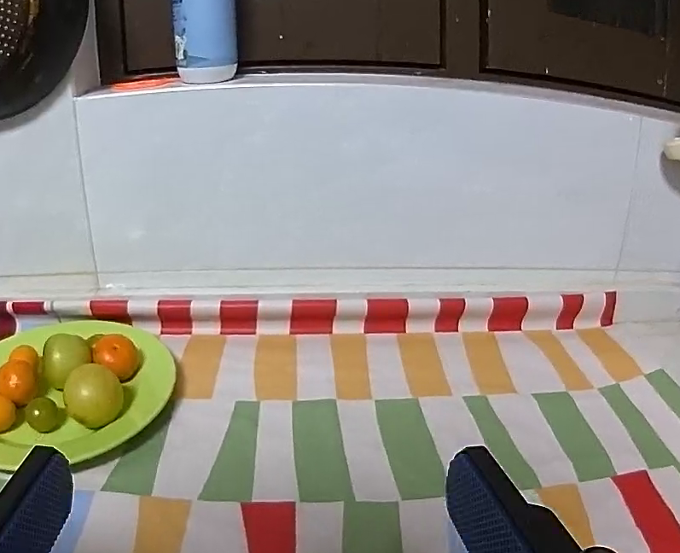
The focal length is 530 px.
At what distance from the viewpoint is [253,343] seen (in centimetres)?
51.5

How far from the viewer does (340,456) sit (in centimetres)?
37.4

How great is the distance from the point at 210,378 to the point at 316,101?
271 mm

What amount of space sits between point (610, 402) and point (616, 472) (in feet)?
0.312

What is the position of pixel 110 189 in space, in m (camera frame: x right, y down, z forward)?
(-0.225, -0.089, 0.481)

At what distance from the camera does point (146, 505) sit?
31.2 centimetres

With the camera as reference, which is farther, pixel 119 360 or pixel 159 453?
pixel 119 360

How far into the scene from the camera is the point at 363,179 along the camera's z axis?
0.503 metres

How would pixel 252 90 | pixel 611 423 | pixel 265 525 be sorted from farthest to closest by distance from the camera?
pixel 252 90
pixel 611 423
pixel 265 525

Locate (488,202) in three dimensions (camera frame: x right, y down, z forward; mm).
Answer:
(154, -76, 524)

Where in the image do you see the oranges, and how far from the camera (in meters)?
[15, 381], 0.373 meters

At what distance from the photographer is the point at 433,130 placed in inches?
19.25

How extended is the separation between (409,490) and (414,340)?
0.208 metres

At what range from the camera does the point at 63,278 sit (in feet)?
1.681

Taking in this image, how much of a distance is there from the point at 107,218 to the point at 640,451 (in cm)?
54.4

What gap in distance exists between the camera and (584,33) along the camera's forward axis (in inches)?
20.49

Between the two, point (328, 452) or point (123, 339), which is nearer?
point (328, 452)

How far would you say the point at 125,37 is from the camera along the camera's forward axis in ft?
1.589
